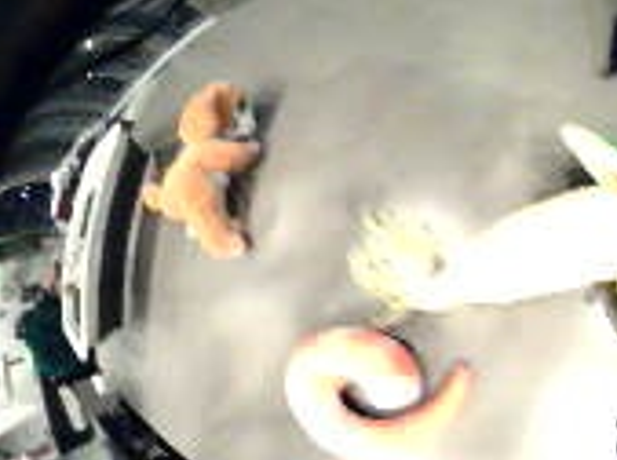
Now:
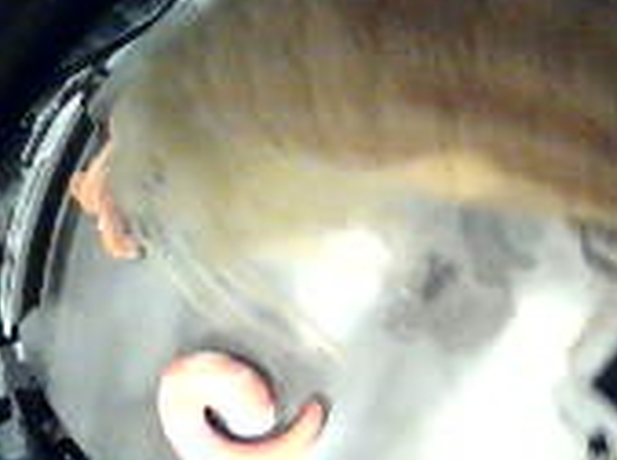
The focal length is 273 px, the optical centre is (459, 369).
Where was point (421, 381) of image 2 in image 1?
[569, 338]
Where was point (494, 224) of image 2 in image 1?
out of view
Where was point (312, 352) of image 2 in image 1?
[455, 319]
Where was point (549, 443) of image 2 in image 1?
out of view
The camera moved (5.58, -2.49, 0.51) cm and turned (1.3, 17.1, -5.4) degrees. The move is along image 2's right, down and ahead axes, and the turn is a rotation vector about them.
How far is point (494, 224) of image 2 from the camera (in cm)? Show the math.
Same point in image 1: out of view, so can't triangulate
Estimated depth ≈ 20.6 cm
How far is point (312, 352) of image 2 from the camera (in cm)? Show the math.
Same point in image 1: (455, 319)
Lens distortion: too large to triangulate
Estimated depth ≈ 20.7 cm
